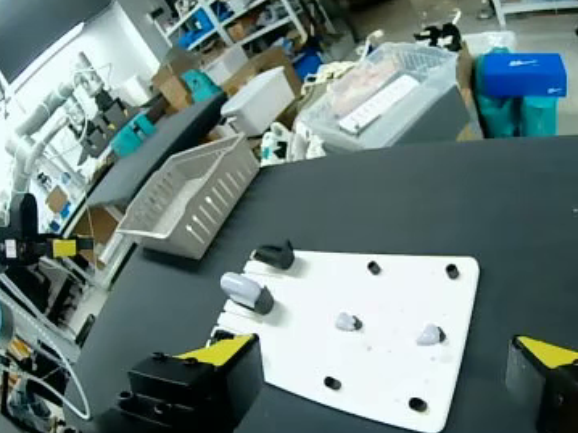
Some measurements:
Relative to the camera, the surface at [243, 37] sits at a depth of 363.1 cm.
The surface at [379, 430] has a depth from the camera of 22.6 cm.
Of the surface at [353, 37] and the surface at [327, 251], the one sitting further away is the surface at [353, 37].
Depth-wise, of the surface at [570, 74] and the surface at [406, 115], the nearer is the surface at [406, 115].
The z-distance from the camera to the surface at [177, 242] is 53.6 cm.
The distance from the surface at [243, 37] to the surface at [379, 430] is 414.1 cm.
